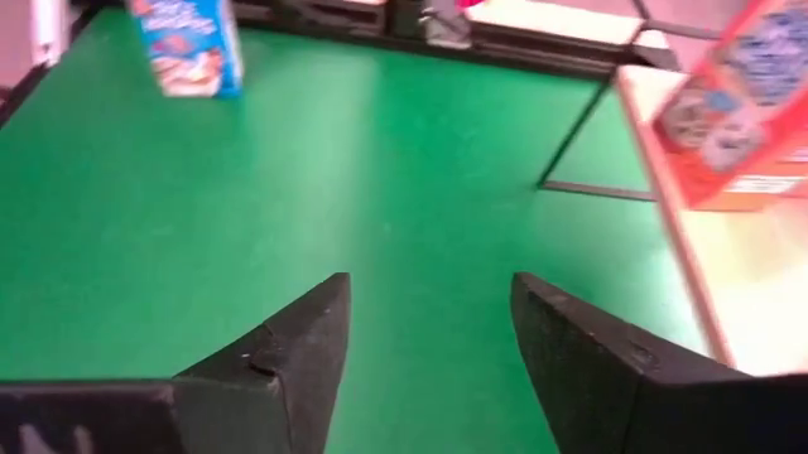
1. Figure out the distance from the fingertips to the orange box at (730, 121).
Something like 0.198 m.
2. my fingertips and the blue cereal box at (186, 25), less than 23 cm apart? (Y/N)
N
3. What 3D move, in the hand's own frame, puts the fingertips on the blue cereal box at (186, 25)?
Move the gripper 0.206 m left, 0.096 m up and 0.310 m forward.
